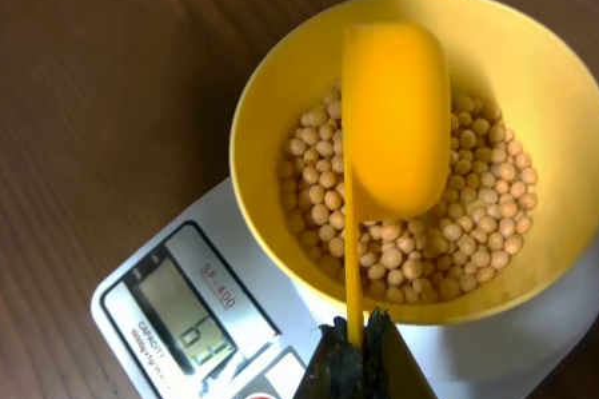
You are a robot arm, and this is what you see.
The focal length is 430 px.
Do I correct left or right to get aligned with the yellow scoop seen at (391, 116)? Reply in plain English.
To reach the yellow scoop seen at (391, 116), the hand has to go right.
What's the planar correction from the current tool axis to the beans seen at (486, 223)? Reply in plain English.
In its own frame, the gripper should go toward the beans seen at (486, 223) by 50 mm right and 1 mm up.
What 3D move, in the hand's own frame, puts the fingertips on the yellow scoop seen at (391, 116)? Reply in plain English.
The TCP reaches the yellow scoop seen at (391, 116) after a tool-frame translation of 12 mm right, 44 mm up and 47 mm forward.
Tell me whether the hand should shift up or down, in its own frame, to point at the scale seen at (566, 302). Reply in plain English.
For pointing at the scale seen at (566, 302), the required vertical shift in the tool frame is down.
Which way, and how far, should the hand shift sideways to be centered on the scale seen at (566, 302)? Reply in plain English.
In the left-right direction, the scale seen at (566, 302) is displaced from the claw by 81 mm right.
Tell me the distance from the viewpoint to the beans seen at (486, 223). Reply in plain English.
The photo places the beans seen at (486, 223) at a depth of 157 mm.
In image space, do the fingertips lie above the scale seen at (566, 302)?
No.
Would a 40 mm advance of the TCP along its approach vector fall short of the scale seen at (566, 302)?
Yes
